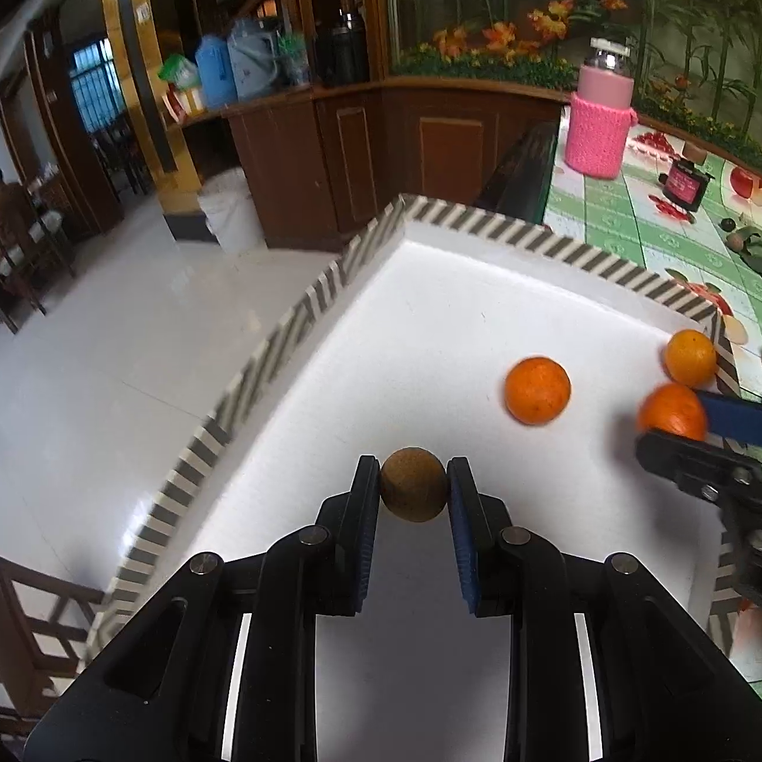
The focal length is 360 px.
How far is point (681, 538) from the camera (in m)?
0.125
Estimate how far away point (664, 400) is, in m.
0.116
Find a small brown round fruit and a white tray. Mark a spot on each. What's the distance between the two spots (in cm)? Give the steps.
Small brown round fruit: pixel (413, 484), depth ≈ 10.9 cm
White tray: pixel (445, 305), depth ≈ 20.3 cm
Difference across the image ≈ 7.8 cm
Depth difference = 20.3 - 10.9 = 9.4 cm
Total distance = √(difference across the image² + depth difference²) = √(7.8² + 9.4²) = 12.2 cm
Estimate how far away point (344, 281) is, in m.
0.183
